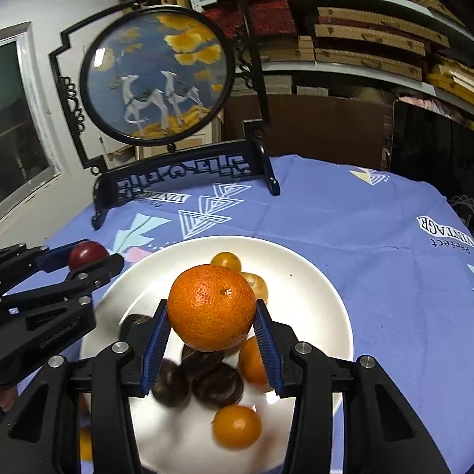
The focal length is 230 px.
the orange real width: 44 millimeters.
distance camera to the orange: 96 millimeters.
